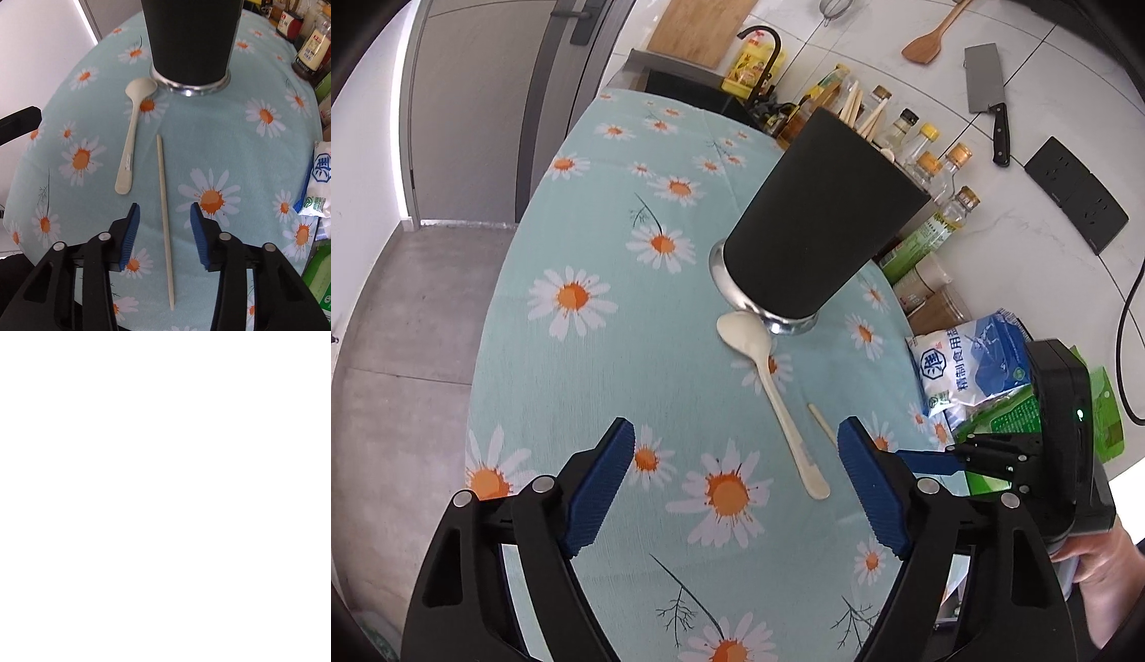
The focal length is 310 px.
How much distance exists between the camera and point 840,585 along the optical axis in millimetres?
160

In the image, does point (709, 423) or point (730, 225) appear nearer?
point (709, 423)

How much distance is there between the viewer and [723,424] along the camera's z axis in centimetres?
19.3

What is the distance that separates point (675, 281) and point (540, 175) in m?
1.233

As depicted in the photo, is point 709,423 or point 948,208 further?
point 948,208

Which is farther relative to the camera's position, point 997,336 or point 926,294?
point 926,294

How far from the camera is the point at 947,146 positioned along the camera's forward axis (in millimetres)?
378

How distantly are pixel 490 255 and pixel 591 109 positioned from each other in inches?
42.91

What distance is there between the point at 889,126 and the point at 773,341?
0.483 metres

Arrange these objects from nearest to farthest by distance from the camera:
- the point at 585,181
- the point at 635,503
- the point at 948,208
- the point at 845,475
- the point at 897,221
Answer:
the point at 635,503, the point at 897,221, the point at 845,475, the point at 585,181, the point at 948,208

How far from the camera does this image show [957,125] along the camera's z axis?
1.150ft

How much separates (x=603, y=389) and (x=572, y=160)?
10.26 inches

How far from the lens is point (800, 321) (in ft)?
0.900

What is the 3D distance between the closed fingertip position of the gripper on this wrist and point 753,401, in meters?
0.084

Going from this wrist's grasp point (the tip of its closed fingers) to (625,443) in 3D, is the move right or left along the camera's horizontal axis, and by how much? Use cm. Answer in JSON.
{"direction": "left", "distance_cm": 4.0}

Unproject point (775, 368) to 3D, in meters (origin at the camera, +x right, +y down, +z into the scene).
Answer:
(0.028, 0.021, 0.241)

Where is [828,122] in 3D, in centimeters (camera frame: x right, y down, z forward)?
(5.6, -13.8, 15.7)

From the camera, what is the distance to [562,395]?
0.153 meters

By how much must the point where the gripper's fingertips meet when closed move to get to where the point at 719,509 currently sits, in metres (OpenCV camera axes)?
(-0.011, 0.062, 0.031)

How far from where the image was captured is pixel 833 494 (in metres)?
0.201

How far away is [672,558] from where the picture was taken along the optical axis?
13.3cm

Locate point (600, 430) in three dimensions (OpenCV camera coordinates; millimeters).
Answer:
(-75, 49, 155)

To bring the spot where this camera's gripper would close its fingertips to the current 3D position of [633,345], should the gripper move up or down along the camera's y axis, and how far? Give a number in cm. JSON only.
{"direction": "up", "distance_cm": 3.2}

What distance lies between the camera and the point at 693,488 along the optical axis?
0.162 m

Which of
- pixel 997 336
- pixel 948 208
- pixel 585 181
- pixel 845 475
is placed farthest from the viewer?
pixel 948 208

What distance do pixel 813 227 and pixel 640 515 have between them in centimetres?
20.2

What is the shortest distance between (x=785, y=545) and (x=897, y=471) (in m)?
0.125
